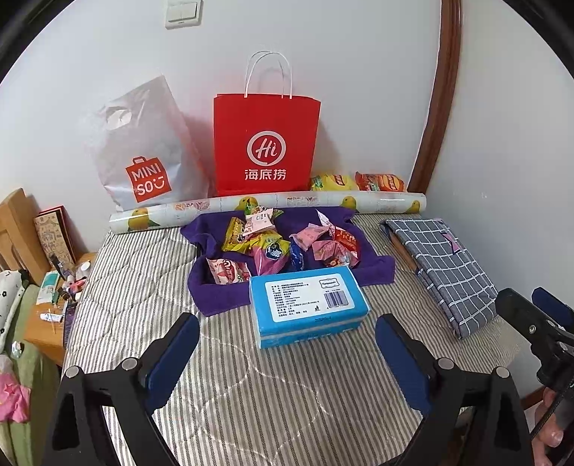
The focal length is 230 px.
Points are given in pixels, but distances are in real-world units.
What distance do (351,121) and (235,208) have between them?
0.433 metres

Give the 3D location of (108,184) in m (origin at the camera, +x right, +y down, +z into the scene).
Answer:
(-0.411, -0.122, 0.409)

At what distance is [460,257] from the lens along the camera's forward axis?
47.4cm

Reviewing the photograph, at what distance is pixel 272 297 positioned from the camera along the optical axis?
0.297 m

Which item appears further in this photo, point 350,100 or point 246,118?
point 350,100

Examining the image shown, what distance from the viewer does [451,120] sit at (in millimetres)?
578

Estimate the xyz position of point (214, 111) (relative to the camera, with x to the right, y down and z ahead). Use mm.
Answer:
(-145, -250, 409)

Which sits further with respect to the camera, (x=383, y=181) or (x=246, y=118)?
(x=383, y=181)

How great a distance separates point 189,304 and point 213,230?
7.22 inches

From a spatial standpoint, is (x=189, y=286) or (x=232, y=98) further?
(x=232, y=98)

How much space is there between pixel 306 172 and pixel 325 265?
0.799 ft

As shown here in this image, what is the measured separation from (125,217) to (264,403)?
18.16 inches

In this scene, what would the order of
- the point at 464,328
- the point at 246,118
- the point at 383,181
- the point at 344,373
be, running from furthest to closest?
the point at 383,181 → the point at 246,118 → the point at 464,328 → the point at 344,373

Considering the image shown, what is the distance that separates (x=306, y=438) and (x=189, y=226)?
44.8cm

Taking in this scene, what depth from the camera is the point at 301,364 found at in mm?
278

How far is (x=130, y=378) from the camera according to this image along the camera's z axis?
0.174 ft

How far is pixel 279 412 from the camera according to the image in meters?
0.220

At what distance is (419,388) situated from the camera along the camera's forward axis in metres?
0.057

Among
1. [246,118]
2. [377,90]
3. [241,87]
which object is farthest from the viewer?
[377,90]

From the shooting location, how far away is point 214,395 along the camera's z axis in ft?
0.749

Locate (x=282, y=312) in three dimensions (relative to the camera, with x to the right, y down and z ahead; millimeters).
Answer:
(-6, 100, 280)

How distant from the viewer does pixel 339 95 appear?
560 millimetres

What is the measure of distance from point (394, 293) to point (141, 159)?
57.5 cm
